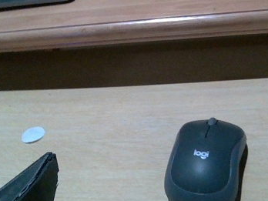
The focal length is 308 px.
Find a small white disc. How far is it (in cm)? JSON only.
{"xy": [32, 134], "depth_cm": 33.0}
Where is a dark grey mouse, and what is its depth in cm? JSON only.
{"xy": [206, 164], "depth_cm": 22.3}
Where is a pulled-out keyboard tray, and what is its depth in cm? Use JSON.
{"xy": [101, 123], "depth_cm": 32.8}
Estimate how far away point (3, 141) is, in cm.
33.1
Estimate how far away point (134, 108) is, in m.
0.336
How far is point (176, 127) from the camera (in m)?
0.305
